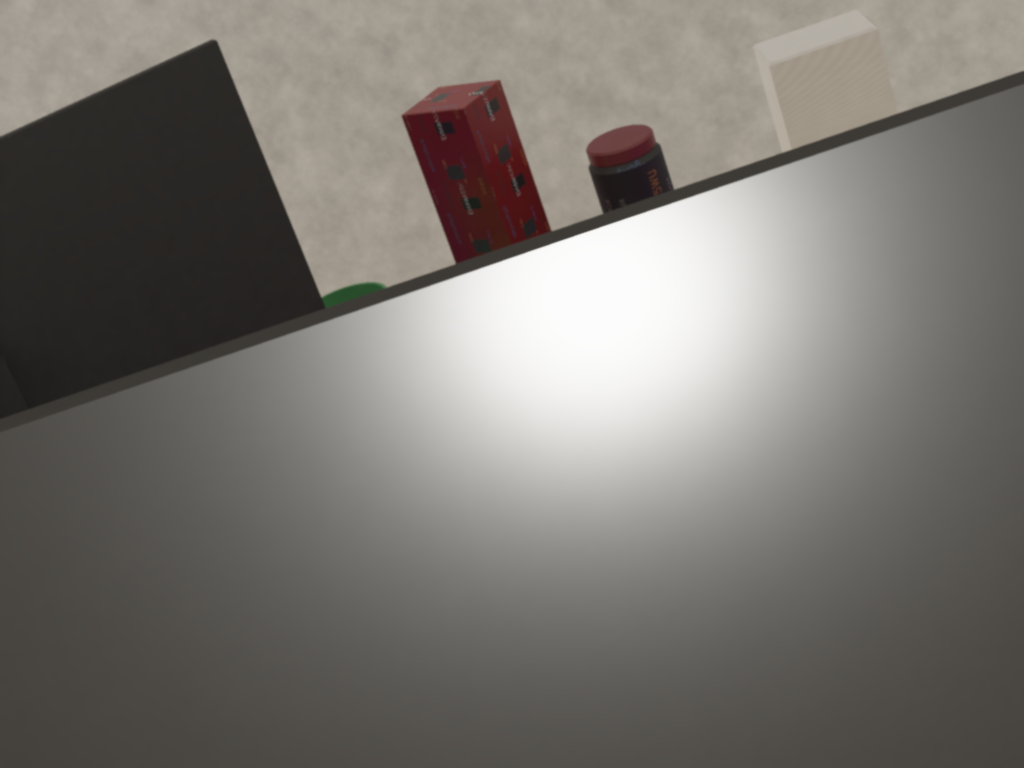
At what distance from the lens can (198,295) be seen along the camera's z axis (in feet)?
4.503

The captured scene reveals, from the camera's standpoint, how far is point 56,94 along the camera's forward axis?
4107 mm

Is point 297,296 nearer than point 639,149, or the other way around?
point 297,296

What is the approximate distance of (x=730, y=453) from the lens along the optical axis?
3.607 ft

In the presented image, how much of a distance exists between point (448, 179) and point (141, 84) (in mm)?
484

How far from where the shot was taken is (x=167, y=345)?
53.95 inches

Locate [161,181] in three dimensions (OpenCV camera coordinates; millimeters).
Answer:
(-253, -146, 1338)

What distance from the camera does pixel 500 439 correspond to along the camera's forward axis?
1.082 meters

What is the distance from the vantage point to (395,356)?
1.054 m

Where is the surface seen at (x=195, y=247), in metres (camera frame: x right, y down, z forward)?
(-0.233, -0.100, 1.362)

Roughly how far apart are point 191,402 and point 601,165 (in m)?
0.780

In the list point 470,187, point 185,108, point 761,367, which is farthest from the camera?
point 470,187

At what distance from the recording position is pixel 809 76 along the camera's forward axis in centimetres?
309.5

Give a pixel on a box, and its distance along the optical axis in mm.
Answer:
(475, 168), 1727 mm

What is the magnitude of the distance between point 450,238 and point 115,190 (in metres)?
0.520

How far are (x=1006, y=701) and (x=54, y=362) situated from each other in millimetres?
698

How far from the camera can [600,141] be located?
1.780 m
